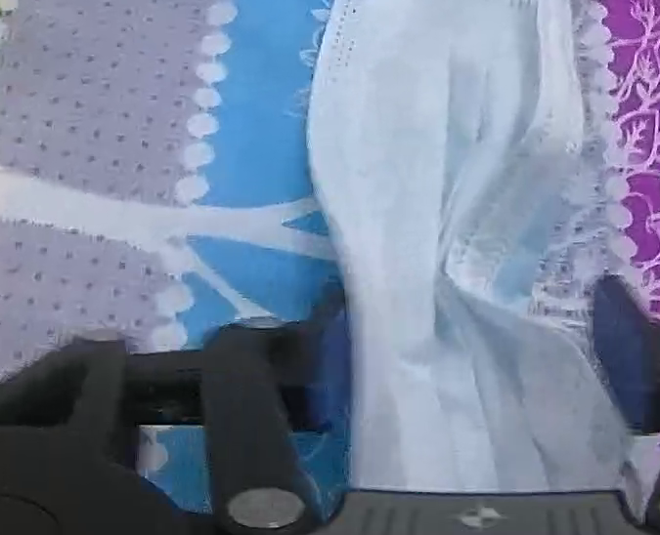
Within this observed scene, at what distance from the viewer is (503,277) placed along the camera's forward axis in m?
0.167

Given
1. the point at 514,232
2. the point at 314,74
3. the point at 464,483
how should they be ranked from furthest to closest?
1. the point at 314,74
2. the point at 514,232
3. the point at 464,483

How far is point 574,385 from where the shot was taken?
159mm

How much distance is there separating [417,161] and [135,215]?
68 millimetres

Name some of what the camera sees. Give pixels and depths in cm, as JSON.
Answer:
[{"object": "pale blue face mask", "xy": [447, 134], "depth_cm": 17.7}]

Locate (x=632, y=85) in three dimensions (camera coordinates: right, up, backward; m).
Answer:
(0.093, 0.056, -0.208)

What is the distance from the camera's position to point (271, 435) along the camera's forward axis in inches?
3.14

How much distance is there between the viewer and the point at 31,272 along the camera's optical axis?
157 mm

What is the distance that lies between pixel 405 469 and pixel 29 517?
91 mm

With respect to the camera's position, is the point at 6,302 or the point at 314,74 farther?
the point at 314,74

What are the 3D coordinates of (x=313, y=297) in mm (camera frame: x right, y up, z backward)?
(-4, -7, -169)

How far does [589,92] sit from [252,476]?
0.176m

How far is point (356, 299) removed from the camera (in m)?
0.155

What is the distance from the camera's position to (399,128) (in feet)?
0.587

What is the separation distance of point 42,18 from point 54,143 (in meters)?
0.036

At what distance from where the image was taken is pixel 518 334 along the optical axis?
161 millimetres

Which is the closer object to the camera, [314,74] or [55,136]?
[55,136]

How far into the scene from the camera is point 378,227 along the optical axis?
6.55 inches
